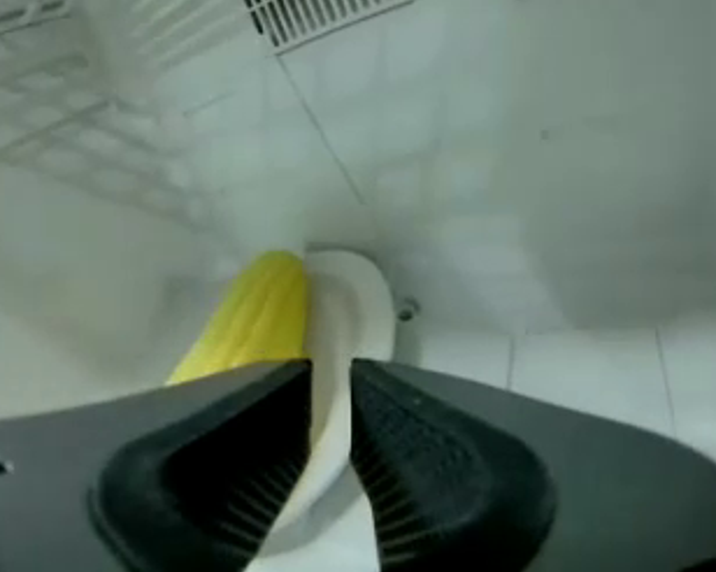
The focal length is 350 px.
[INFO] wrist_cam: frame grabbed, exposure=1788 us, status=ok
Estimate the distance from the camera to the spot at (645, 73). Measure in metres. 0.101 m
How far is the white plate at (347, 287) located from the spot at (645, 73), in metres? 0.182 m
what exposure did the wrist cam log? 1788 us
how much further back is pixel (403, 291) compared to pixel (535, 82)
Measure in metres. 0.085 m
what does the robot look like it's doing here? It seems to be picking up or placing the yellow corn-like item or the dish it's next to.
Next: depth of the white plate at (347, 287) minus depth of pixel (491, 43). Measure in metres. 0.093 m
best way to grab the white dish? Gently, by the rim
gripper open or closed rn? It's slightly open, with a narrow gap between the fingertips.
